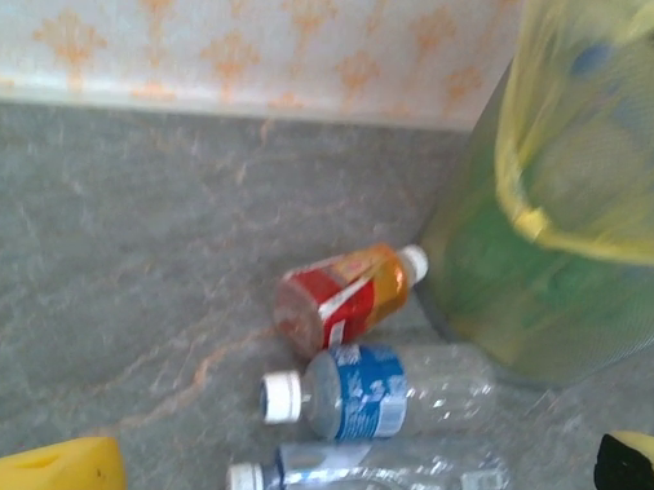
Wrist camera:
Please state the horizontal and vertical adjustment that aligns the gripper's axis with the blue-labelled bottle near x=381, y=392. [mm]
17mm right / 137mm down

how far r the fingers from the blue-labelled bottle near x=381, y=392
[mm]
234mm

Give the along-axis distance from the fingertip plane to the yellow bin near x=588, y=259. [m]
0.207m

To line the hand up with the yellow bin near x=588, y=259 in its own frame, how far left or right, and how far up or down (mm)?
138mm right / 52mm down

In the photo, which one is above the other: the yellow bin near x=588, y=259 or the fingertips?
the yellow bin near x=588, y=259

